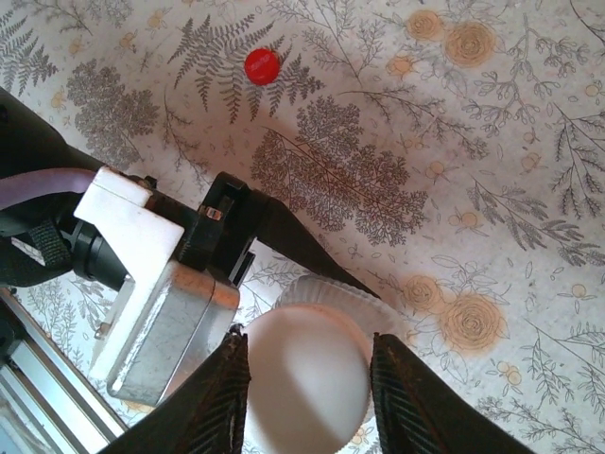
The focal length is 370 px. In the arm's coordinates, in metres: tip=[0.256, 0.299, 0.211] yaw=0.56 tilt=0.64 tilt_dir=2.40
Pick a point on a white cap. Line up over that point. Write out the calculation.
White cap: pixel (307, 369)
Going straight down, the gripper lands at: (315, 349)
Offset right in the image ≈ -0.002 m
Offset up in the image ≈ -0.005 m
Image right, in the arm's axes = (cos(yaw), sin(yaw)) = (cos(0.56), sin(0.56)) = (0.847, 0.531)
Image up, in the arm's axes = (-sin(yaw), cos(yaw)) = (-0.531, 0.847)
Move = offset right × image right + offset up × image up = -0.002 × (0.847, 0.531) + (-0.005) × (-0.531, 0.847) = (0.001, -0.005) m
Target = tip + move = (0.256, 0.299) + (0.001, -0.005) = (0.257, 0.294) m
Distance to move = √(0.001² + (-0.005)²) = 0.005 m
Lined up before moving (within 0.02 m)? 0.005 < 0.02, so yes
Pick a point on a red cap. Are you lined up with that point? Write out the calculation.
Red cap: pixel (262, 65)
Going straight down, the gripper lands at: (315, 349)
Offset right in the image ≈ -0.074 m
Offset up in the image ≈ 0.207 m
Image right, in the arm's axes = (cos(yaw), sin(yaw)) = (cos(0.56), sin(0.56)) = (0.847, 0.531)
Image up, in the arm's axes = (-sin(yaw), cos(yaw)) = (-0.531, 0.847)
Move = offset right × image right + offset up × image up = -0.074 × (0.847, 0.531) + 0.207 × (-0.531, 0.847) = (-0.173, 0.136) m
Target = tip + move = (0.256, 0.299) + (-0.173, 0.136) = (0.083, 0.435) m
Distance to move = √((-0.173)² + 0.136²) = 0.220 m
Lined up (within 0.02 m)? 0.220 ≥ 0.02, so no
